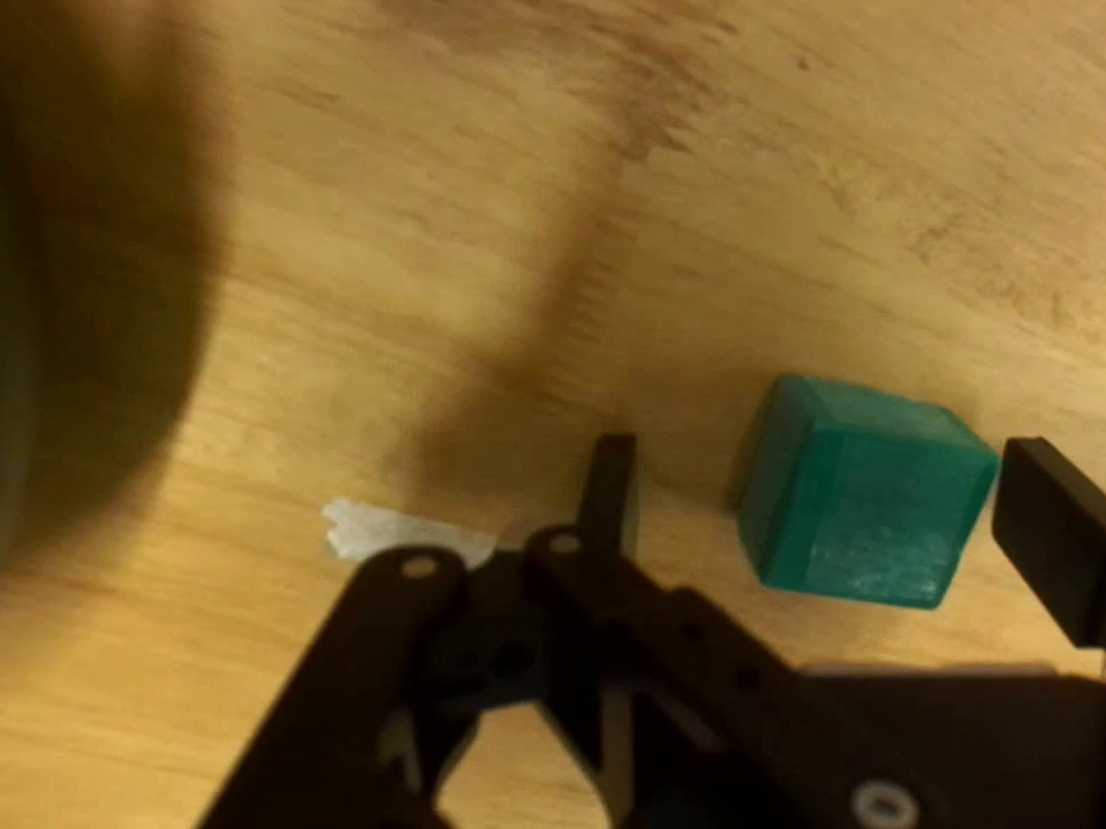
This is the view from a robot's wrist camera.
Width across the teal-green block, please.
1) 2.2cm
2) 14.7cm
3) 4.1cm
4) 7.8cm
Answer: 3
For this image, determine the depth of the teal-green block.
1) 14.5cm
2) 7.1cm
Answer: 1
